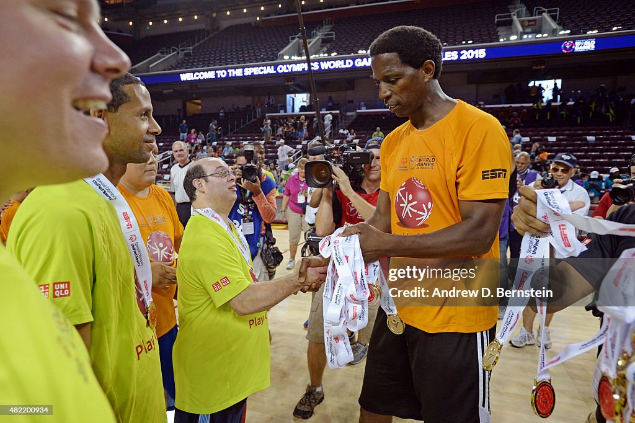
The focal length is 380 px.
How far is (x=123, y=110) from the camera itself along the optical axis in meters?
1.37

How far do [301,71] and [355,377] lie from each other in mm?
13601

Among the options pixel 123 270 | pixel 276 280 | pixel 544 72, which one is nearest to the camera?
pixel 123 270

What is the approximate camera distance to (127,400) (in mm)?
1068

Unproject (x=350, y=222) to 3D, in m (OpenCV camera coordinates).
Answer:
(0.23, 0.08, 2.67)

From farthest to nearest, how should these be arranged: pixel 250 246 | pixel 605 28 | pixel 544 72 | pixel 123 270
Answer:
pixel 544 72, pixel 605 28, pixel 250 246, pixel 123 270

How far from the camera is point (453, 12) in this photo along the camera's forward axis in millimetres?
17656

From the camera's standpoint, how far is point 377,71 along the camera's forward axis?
1448 mm

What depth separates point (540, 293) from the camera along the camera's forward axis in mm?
1259

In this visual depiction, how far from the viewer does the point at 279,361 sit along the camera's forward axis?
3105mm

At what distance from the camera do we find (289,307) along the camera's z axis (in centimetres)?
420

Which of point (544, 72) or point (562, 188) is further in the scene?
point (544, 72)

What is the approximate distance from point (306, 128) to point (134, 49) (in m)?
14.1

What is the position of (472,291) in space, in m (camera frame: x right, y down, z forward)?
(0.56, 0.29, 1.37)

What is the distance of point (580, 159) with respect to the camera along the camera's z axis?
11.1 m

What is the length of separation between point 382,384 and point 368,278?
1.66 ft

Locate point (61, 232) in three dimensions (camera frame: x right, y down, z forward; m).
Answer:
(-0.64, 0.05, 0.95)

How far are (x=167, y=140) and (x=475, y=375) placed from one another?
744 inches

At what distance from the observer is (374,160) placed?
2736 millimetres

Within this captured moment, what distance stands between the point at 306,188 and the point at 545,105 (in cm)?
1276

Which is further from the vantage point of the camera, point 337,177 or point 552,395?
point 337,177

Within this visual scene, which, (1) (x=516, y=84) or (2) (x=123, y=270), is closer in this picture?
(2) (x=123, y=270)

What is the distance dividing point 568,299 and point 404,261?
22.4 inches
